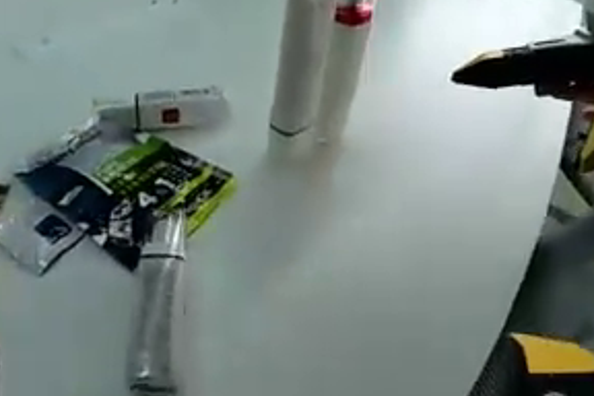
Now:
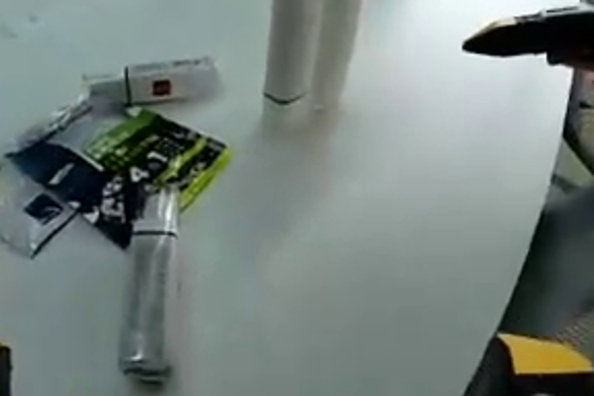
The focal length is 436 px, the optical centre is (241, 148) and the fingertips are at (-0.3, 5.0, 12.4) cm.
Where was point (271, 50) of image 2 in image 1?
[278, 84]
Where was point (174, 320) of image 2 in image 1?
[180, 341]
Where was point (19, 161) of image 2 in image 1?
[29, 181]
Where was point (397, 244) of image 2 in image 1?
[395, 274]
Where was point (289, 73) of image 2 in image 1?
[296, 106]
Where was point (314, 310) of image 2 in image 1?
[316, 336]
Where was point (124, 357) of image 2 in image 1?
[131, 374]
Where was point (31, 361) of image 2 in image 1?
[37, 374]
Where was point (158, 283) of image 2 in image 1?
[164, 305]
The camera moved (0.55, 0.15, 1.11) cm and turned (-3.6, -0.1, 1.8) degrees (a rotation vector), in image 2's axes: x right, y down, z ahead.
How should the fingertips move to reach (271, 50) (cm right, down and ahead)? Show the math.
In image 1: (278, 84)
Lens distortion: small
With the camera's turn undone = (278, 84) rotated by (3.6, 0.1, -1.8) degrees = (277, 55)
Parallax in x = 277 - 271 = 6 px, too small to triangulate
Estimated depth ≈ 32.2 cm
Right of the camera ≈ 2.3 cm
Down from the camera ≈ -7.4 cm
Offset = (right, down, depth) - fingertips = (2.3, -7.4, 32.2) - (-0.3, 5.0, 12.4) = (2.6, -12.4, 19.8) cm
Between the fingers? no
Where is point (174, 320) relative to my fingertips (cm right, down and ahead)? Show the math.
In image 1: (180, 341)
Lens distortion: large, but it mostly cancels out here
With the camera's turn undone = (180, 341) rotated by (3.6, 0.1, -1.8) degrees = (188, 311)
Parallax in x = 188 - 174 = 14 px
Pixels from centre = 188 - 241 = -53 px
Depth = (focal length × move right - pixels from centre × move ahead) / parallax = (436 × 0.55 - (-53) × 1.11) / 14 = (239.8 - (-58.83)) / 14 = 298.63 / 14 = 21.3 cm
Right of the camera ≈ -3.5 cm
Down from the camera ≈ 9.0 cm
Offset = (right, down, depth) - fingertips = (-3.5, 9.0, 21.3) - (-0.3, 5.0, 12.4) = (-3.2, 4.0, 8.9) cm
Between the fingers? no
